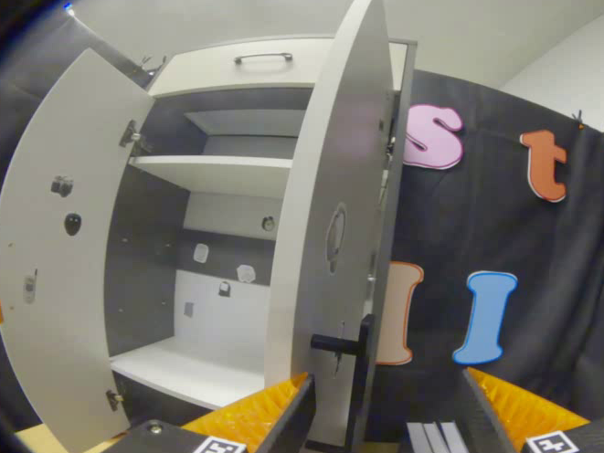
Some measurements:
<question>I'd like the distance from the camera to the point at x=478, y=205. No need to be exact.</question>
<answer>66 cm.</answer>
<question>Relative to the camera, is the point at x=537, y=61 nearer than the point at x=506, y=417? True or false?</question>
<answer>False.</answer>
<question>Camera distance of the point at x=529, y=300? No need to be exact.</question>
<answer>60 cm.</answer>
